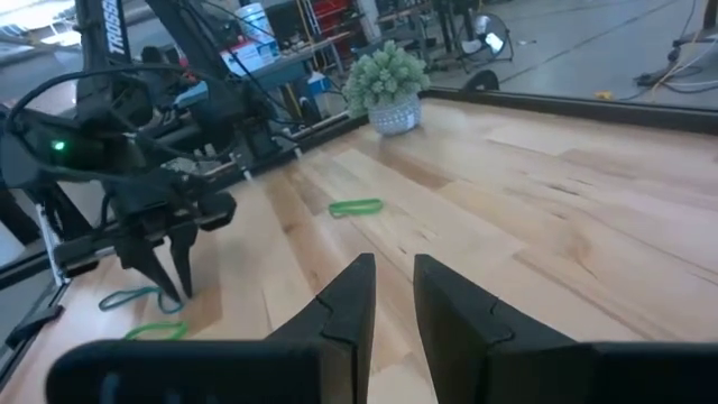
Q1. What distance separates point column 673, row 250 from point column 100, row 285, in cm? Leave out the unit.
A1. 64.3

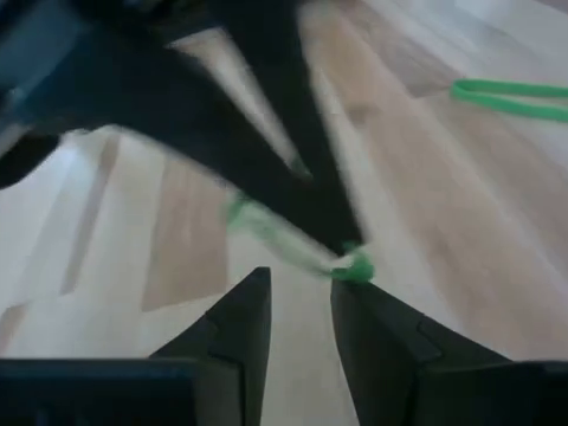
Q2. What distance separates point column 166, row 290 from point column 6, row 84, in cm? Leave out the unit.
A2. 13.0

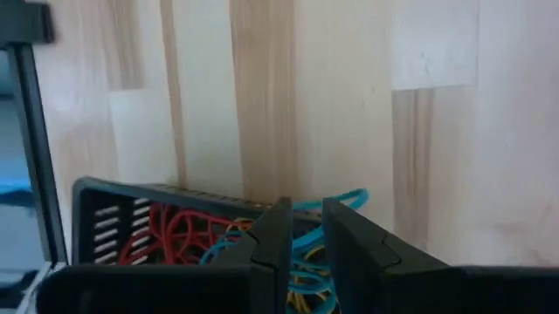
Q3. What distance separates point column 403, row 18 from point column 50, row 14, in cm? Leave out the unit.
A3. 22.2

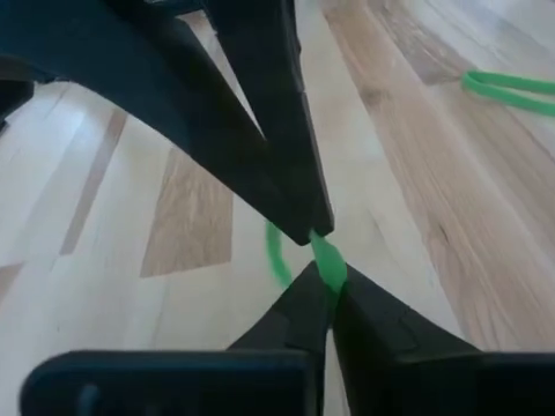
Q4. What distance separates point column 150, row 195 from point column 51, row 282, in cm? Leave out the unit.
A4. 6.9

